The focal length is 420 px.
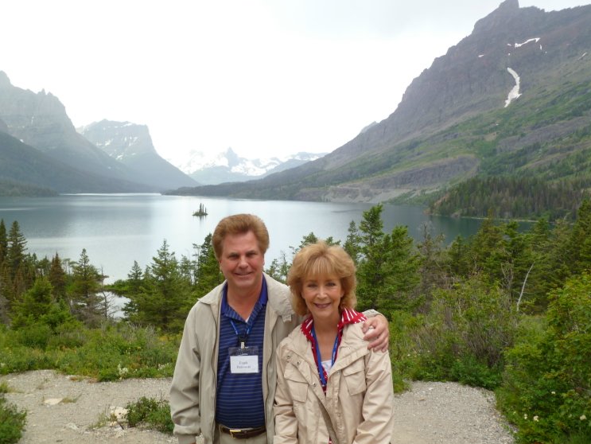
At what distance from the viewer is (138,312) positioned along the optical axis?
2821cm

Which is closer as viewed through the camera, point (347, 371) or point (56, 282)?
point (347, 371)

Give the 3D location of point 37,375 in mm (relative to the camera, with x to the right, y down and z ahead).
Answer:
(-5354, 3202, 8690)

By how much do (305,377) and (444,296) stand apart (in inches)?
290

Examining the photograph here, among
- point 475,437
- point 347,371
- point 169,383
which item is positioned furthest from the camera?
point 169,383

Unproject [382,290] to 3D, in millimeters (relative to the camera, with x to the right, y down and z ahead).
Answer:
(4148, 3265, 20099)

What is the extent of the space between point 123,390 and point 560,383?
7.18m

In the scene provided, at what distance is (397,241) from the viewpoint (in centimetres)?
2114

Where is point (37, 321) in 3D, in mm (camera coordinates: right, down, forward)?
(-9184, 3537, 14894)

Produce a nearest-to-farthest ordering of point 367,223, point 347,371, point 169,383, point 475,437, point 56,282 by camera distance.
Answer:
point 347,371
point 475,437
point 169,383
point 367,223
point 56,282

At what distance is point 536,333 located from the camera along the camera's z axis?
642 centimetres

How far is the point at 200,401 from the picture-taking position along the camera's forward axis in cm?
267

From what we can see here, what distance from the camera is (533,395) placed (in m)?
5.54

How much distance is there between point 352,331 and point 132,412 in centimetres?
492

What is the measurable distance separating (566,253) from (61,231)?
7683 cm

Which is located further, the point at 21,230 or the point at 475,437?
the point at 21,230

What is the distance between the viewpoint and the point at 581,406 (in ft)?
15.4

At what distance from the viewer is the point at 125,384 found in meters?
8.26

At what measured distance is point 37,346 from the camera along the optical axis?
1128 centimetres

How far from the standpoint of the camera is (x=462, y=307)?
8716 mm

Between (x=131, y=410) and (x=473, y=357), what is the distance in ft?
20.1

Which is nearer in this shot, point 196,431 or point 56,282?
point 196,431

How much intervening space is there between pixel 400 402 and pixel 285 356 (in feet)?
18.2
